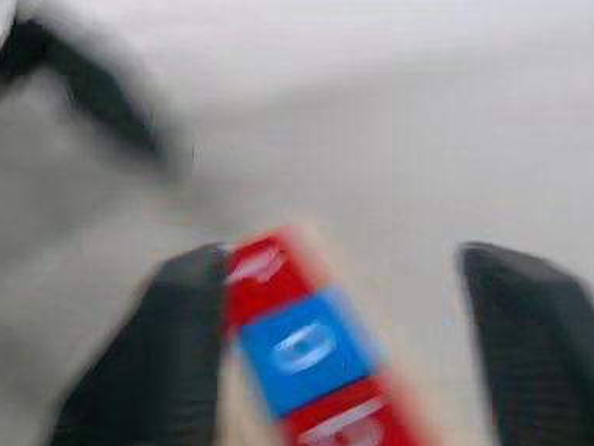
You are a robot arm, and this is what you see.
Query: Which is at a greater distance from the camera, the spot at pixel (207,263) or the spot at pixel (5,66)?
Result: the spot at pixel (5,66)
Query: Which is closer to where the photo was taken from, the spot at pixel (338,359) or the spot at pixel (288,230)?
Result: the spot at pixel (338,359)
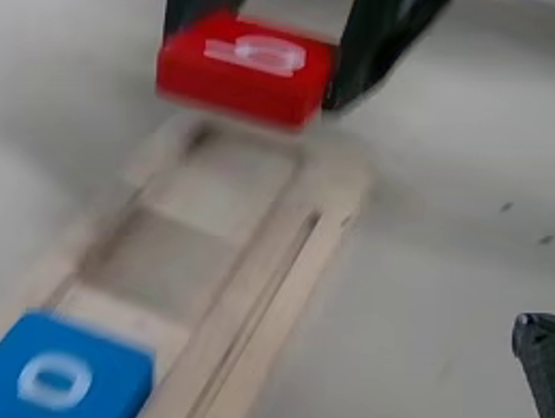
Query: Which is at a greater distance from the camera, the spot at pixel (391,35) or the spot at pixel (442,209)?
Result: the spot at pixel (442,209)
